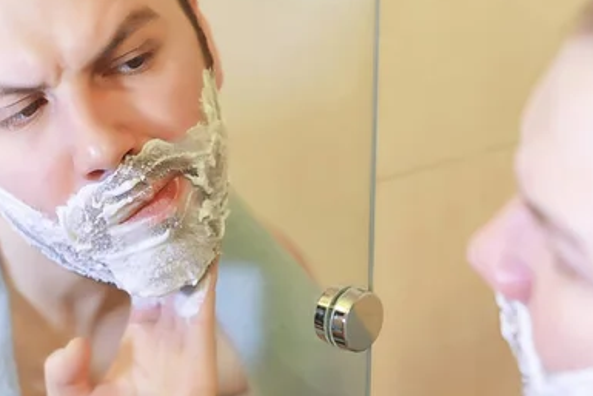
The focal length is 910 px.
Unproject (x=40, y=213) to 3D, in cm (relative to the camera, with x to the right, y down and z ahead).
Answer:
(-16, 1, 59)

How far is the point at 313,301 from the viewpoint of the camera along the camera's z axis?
0.74 m

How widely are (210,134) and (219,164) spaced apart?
23 mm

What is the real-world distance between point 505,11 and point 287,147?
0.65 ft

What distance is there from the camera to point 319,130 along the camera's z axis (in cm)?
72

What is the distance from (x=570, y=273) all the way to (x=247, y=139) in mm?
299

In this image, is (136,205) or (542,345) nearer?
(542,345)

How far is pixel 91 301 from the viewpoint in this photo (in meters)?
0.63

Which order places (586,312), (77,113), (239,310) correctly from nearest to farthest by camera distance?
(586,312)
(77,113)
(239,310)

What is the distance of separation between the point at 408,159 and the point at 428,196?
0.04 m

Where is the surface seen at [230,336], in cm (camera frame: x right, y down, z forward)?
(-5, 11, 69)

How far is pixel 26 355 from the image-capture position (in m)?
0.61

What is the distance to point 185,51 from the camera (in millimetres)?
625

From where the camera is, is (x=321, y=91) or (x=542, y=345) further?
(x=321, y=91)

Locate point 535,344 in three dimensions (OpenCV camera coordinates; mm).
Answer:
(128, 79, 484)

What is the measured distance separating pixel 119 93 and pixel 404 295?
1.01ft

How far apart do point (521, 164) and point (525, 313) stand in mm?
80

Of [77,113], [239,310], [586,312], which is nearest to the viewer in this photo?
[586,312]

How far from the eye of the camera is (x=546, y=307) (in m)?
0.47

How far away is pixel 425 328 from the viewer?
735mm

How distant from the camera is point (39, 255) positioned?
605 millimetres

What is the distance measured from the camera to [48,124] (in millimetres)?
565

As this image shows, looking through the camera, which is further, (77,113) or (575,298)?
(77,113)
